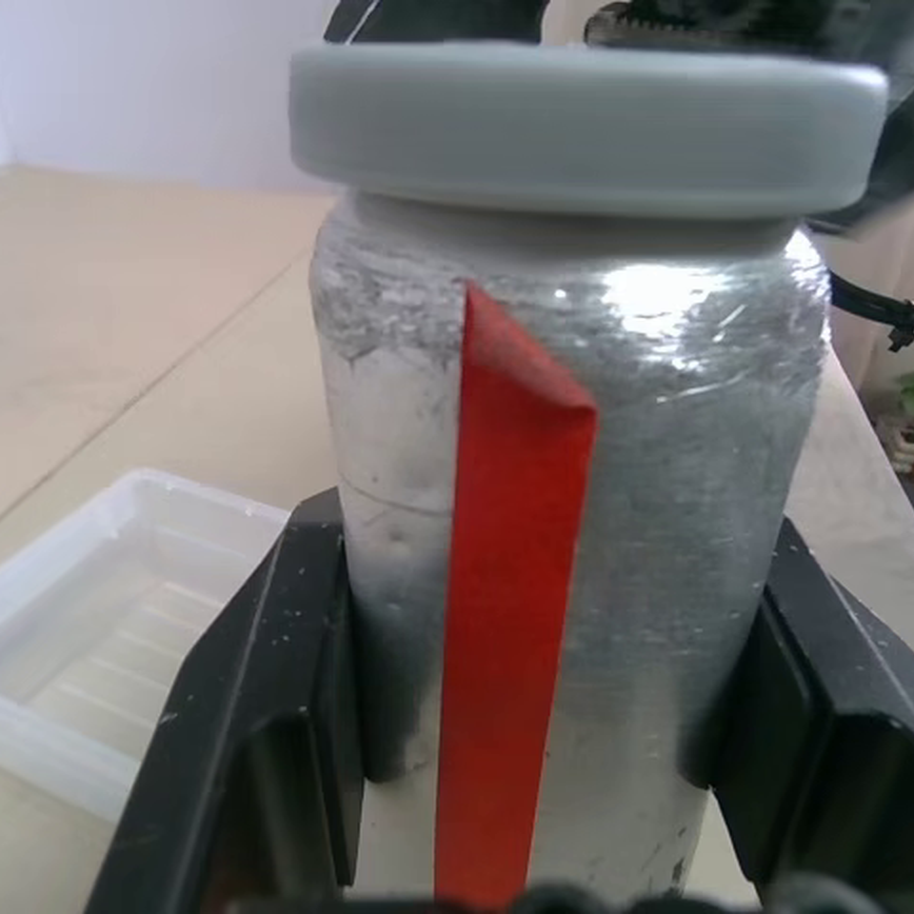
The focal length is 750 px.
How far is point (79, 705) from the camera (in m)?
0.230
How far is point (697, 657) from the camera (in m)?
0.065
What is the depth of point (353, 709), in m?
0.072
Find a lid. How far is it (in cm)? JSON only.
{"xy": [593, 132], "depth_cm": 5.2}
